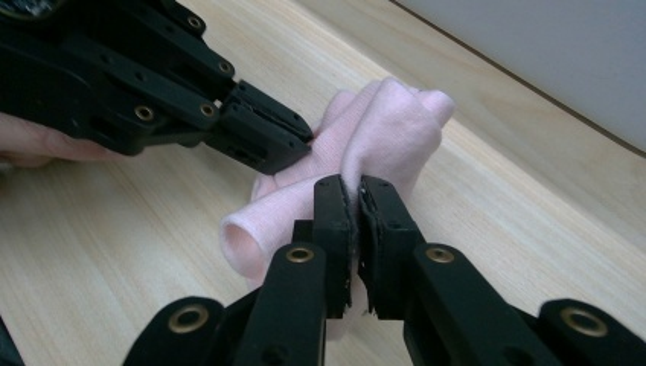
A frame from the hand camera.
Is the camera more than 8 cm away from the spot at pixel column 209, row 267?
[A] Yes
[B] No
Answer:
A
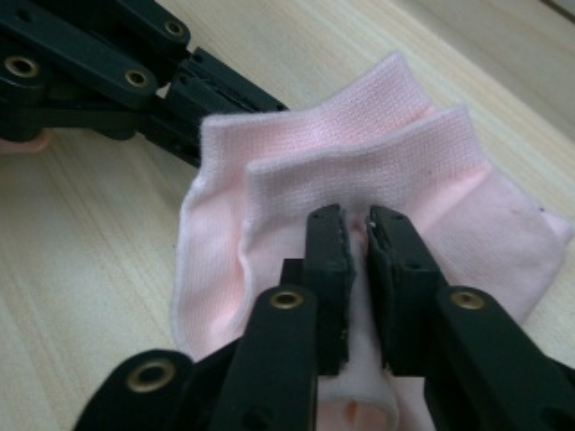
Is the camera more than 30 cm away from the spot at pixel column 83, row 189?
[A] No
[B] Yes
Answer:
A
